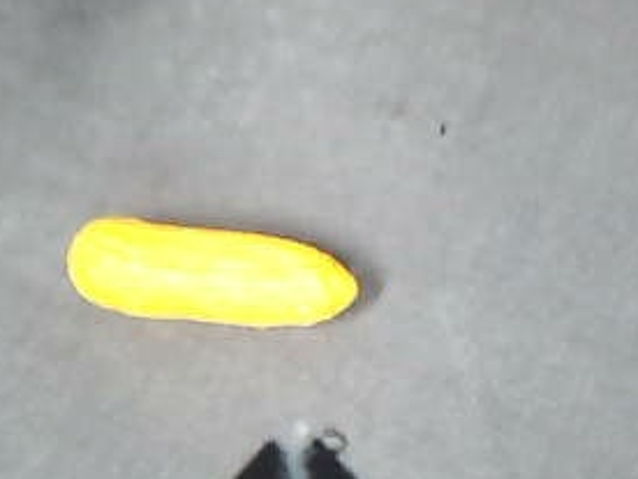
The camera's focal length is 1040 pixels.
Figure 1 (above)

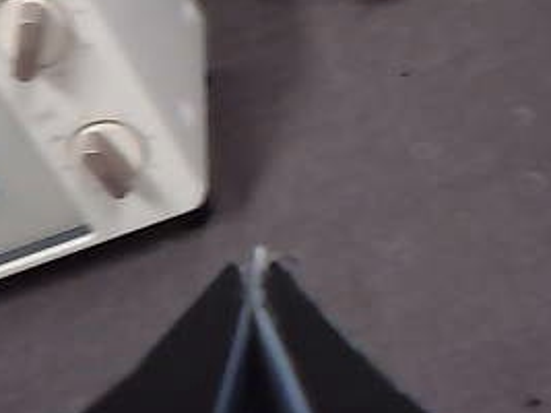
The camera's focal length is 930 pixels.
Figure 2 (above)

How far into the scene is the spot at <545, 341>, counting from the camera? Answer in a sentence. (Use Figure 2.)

The spot at <545, 341> has a depth from the camera of 15.1 inches.

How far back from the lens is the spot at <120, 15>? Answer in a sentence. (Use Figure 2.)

The distance from the camera to the spot at <120, 15> is 17.2 inches.

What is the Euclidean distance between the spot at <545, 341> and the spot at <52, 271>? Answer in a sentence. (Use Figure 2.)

A string stretched from the spot at <545, 341> to the spot at <52, 271> would measure 11.1 inches.

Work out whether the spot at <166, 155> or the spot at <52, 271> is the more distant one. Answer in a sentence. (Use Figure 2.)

Between the spot at <166, 155> and the spot at <52, 271>, the one lying at greater depth is the spot at <52, 271>.

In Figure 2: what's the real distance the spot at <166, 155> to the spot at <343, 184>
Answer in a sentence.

The distance of the spot at <166, 155> from the spot at <343, 184> is about 3.9 inches.

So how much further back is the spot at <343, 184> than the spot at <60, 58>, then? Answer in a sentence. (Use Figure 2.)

The additional distance from the camera to the spot at <343, 184>, beyond the spot at <60, 58>, is 3.2 inches.

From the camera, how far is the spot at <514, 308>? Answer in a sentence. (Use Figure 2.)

The range from the camera to the spot at <514, 308> is 15.8 inches.

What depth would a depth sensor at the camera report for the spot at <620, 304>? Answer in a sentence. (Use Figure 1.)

The range from the camera to the spot at <620, 304> is 17.6 inches.

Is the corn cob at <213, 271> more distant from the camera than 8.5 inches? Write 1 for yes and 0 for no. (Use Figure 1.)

1

